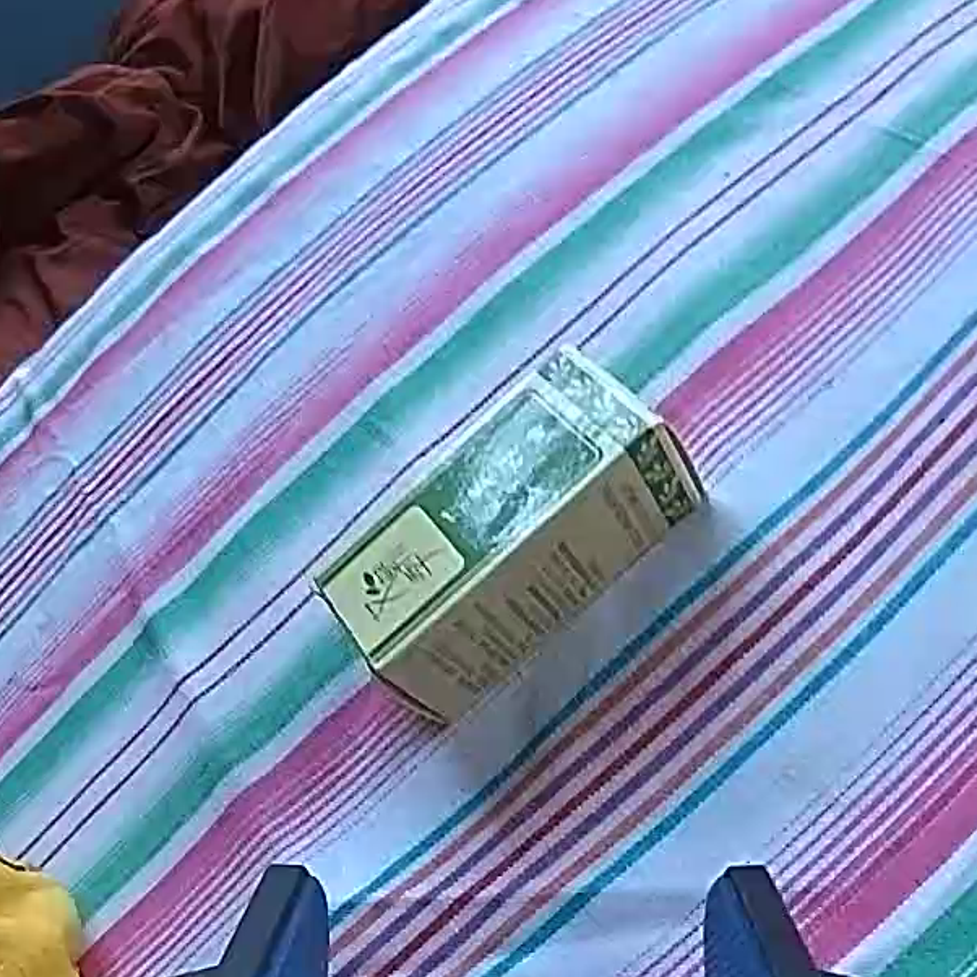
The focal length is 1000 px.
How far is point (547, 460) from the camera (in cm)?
18.3
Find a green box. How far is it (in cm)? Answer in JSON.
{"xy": [512, 546], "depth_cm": 17.9}
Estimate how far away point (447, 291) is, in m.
0.258
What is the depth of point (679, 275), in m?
0.229
